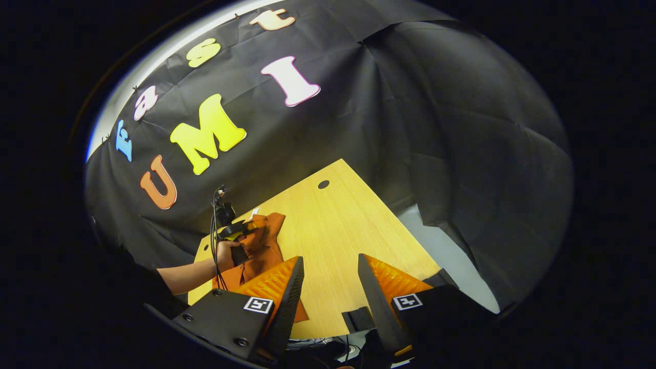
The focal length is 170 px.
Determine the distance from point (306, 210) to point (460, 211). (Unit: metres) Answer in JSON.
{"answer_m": 0.84}
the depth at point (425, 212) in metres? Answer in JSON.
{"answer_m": 0.99}
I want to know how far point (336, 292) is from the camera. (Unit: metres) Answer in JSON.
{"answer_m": 0.33}
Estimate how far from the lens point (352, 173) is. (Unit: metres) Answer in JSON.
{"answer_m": 0.71}
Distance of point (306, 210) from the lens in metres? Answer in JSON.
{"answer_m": 0.65}
